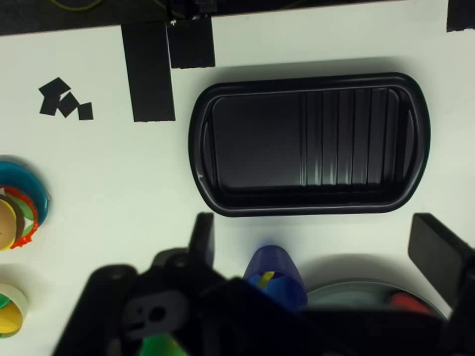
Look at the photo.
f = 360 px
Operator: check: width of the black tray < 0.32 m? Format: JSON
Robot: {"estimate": true}
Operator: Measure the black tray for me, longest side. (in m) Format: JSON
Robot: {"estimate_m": 0.258}
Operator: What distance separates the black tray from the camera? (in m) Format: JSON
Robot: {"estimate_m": 0.417}
